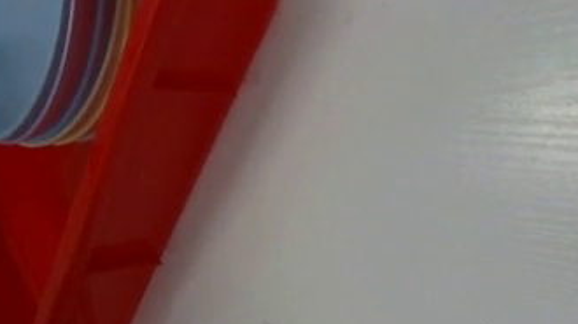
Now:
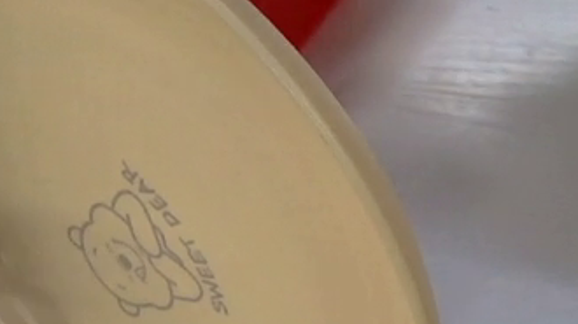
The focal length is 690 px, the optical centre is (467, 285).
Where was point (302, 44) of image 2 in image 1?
[245, 66]
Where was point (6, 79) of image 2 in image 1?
out of view
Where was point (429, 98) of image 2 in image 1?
[346, 98]
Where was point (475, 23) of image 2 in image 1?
[374, 20]
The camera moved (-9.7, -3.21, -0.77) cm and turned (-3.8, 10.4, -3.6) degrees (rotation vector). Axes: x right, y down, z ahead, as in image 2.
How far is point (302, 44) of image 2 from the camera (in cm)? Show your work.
In image 1: (245, 66)
Lens distortion: small
Corrected for the turn = (245, 66) rotated by (3.8, -10.4, 3.6) degrees = (106, -25)
Shift in x = 106 - 302 = -196 px
Pixels from centre = 106 - 467 = -361 px
Depth = (focal length × move right - pixels from centre × move ahead) / shift = (690 × (-9.7) - (-361) × (-0.77)) / (-196) = (-6693 - 277.97) / (-196) = -6970.97 / (-196) = 35.6 cm
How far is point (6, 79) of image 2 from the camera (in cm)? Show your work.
In image 1: out of view, so can't triangulate
Estimated depth ≈ 16.3 cm
